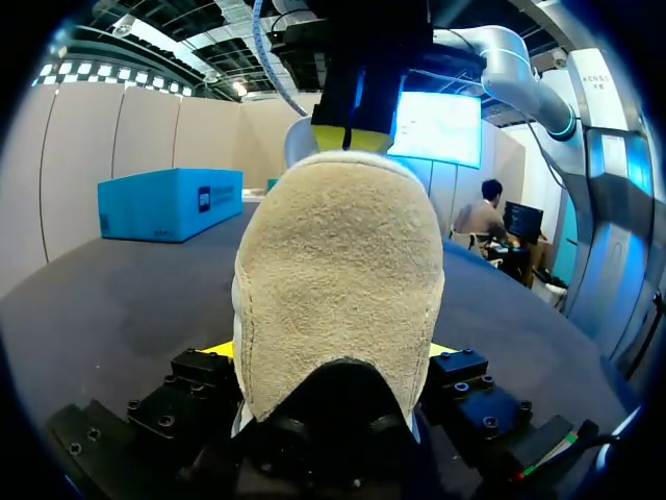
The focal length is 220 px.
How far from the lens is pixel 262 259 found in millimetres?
69

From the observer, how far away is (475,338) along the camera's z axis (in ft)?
0.553

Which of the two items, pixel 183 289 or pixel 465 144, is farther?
pixel 465 144

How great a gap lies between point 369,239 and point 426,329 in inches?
1.49

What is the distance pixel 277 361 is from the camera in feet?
0.214

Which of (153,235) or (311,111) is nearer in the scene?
(153,235)

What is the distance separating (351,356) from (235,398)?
0.063 metres

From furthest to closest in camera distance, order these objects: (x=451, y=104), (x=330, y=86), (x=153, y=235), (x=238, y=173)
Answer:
(x=451, y=104), (x=238, y=173), (x=153, y=235), (x=330, y=86)

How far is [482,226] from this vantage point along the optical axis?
1.593 meters

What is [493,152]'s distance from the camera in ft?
5.827

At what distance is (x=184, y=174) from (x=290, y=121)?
7.483 ft

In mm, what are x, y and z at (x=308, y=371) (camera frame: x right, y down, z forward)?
(-7, 37, 64)

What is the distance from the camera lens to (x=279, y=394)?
2.49 inches

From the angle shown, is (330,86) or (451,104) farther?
(451,104)

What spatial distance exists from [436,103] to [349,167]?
6.691 feet

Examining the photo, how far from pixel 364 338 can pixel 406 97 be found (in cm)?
214.3

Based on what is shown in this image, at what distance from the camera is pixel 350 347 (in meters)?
0.066

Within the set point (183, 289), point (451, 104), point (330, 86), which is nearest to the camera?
point (330, 86)

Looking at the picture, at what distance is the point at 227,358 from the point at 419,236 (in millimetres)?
94

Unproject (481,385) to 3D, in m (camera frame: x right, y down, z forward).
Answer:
(0.062, 0.054, 0.063)

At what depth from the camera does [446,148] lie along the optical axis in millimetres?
1486

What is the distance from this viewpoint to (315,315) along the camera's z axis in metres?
0.067

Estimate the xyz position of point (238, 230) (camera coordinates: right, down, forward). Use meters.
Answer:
(-0.204, -0.054, 0.456)
